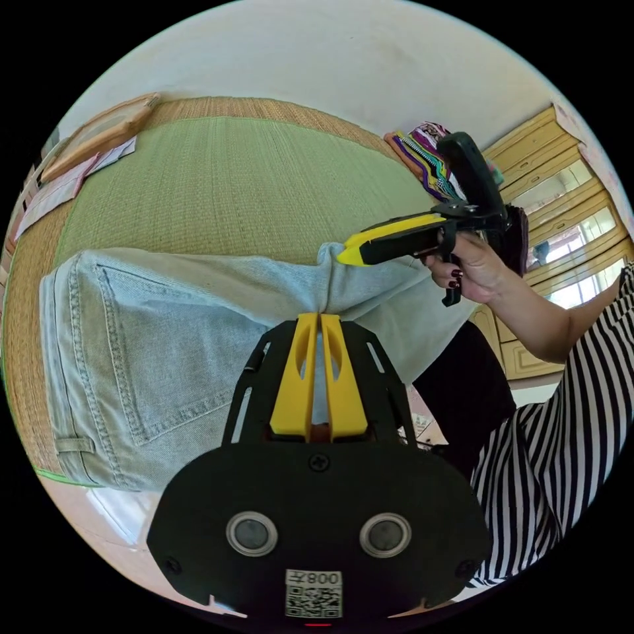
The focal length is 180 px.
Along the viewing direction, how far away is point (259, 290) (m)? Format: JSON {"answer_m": 0.212}
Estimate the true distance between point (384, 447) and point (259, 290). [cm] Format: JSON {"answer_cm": 20.3}
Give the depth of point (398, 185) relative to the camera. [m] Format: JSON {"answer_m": 0.518}
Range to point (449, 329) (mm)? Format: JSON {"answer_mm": 371}
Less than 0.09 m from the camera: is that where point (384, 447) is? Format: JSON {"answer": true}
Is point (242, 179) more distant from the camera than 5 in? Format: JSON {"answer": true}
